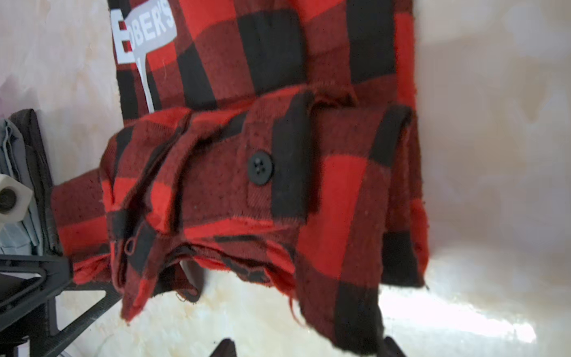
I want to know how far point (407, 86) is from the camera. 12.2 centimeters
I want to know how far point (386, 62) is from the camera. 12.2 centimeters
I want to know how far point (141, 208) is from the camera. 15.8 centimeters
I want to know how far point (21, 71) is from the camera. 44.6 centimeters
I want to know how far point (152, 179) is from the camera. 15.7 centimeters
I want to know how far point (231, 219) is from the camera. 11.6 centimeters
